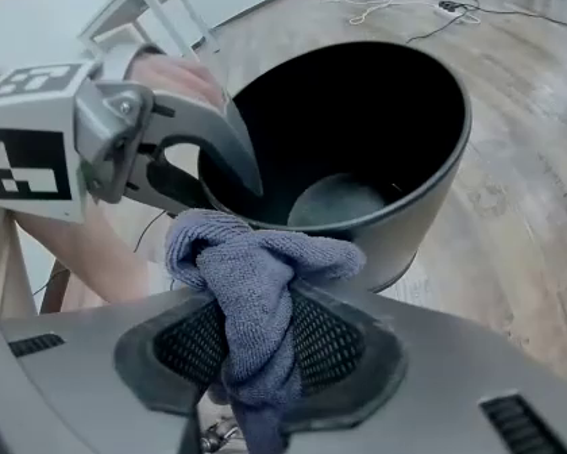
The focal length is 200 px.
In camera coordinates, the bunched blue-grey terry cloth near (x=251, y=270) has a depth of 85 mm.
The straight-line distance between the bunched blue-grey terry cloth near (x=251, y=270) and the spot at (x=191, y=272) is 28 mm.
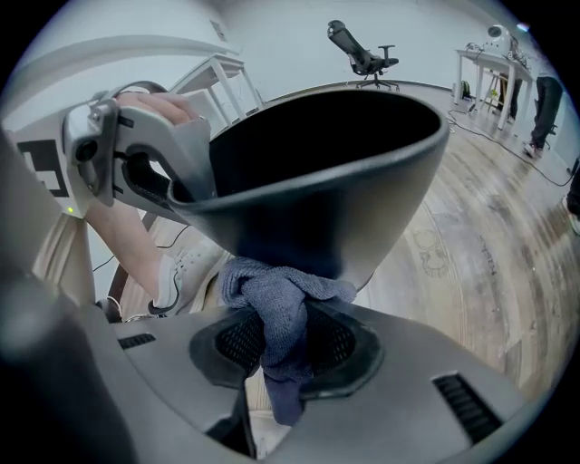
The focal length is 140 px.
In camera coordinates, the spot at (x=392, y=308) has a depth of 180 mm.
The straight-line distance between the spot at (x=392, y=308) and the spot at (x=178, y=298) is 420 mm.
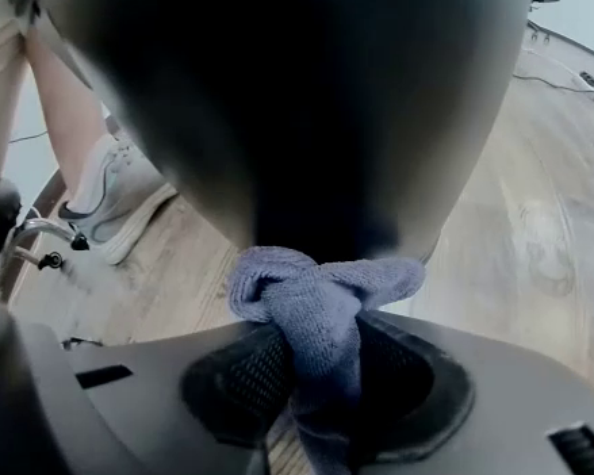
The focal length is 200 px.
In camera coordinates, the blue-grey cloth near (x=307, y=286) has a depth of 86 mm.
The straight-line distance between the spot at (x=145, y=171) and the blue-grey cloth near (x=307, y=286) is 310 mm.
